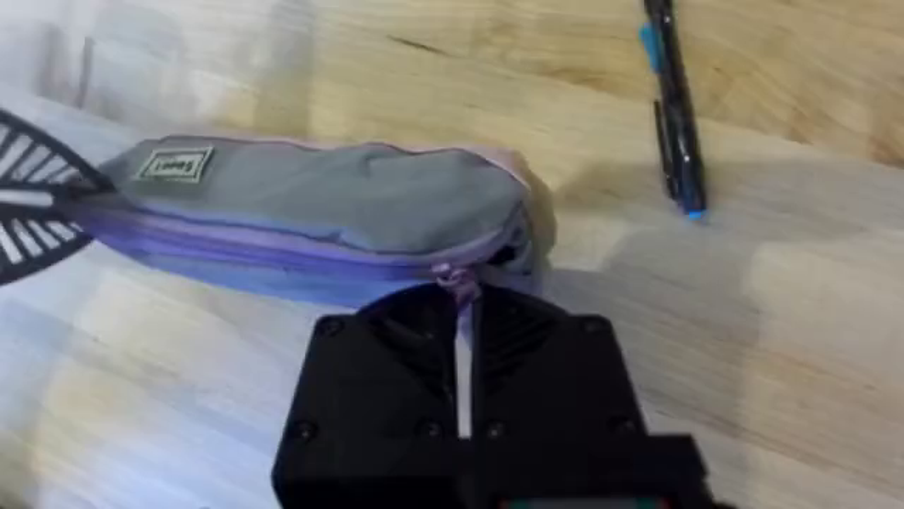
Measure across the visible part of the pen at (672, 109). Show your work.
Real size ≈ 1.7 cm
Edge pixels: (654, 113), (691, 106)
Apparent size = √((691 − 654)² + (113 − 106)²) = 38 px
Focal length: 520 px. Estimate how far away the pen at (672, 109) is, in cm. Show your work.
Distance = focal length × real size / apparent size = 520 × 1.7 / 38 = 23.3 cm
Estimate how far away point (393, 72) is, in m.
0.277
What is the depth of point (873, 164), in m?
0.226
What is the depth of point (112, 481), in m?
0.342
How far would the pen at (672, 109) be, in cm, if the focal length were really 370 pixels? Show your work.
Distance = focal length × real size / apparent size = 370 × 1.7 / 38 = 16.6 cm
